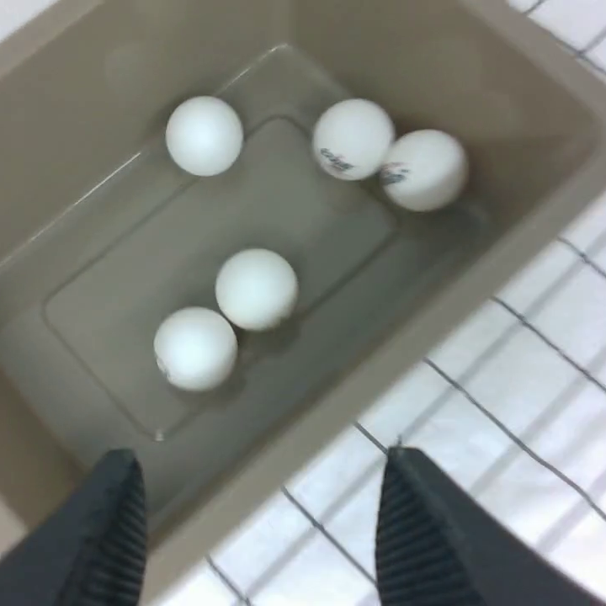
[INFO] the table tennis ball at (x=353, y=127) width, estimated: 4 cm
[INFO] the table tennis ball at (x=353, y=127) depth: 36 cm
